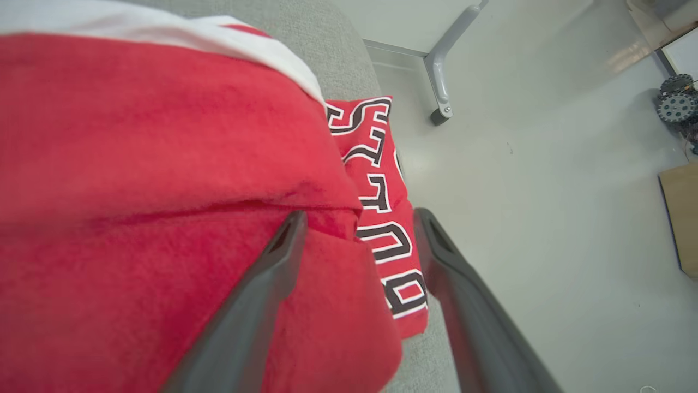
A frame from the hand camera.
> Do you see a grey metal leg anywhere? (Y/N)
Y
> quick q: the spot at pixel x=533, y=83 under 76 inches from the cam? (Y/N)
Y
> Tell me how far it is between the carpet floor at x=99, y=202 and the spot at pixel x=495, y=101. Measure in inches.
I can't find the carpet floor in this picture.
